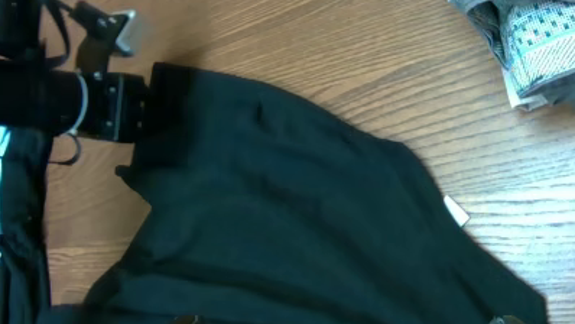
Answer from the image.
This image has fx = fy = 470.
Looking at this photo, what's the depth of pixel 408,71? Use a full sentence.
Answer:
The z-distance from the camera to pixel 408,71 is 40.4 cm.
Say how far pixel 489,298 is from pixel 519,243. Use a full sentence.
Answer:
The distance of pixel 489,298 from pixel 519,243 is about 4.7 cm.
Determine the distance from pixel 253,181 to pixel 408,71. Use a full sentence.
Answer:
Going straight from pixel 253,181 to pixel 408,71 covers 18.8 cm.
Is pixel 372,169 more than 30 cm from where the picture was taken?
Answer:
Yep.
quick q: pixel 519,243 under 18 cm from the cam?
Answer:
Nope.
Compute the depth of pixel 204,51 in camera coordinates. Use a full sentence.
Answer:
The camera is separated from pixel 204,51 by 56.2 cm.
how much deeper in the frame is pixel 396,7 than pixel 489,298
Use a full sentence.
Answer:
Pixel 396,7 sits deeper in the scene than pixel 489,298, by 9.1 cm.
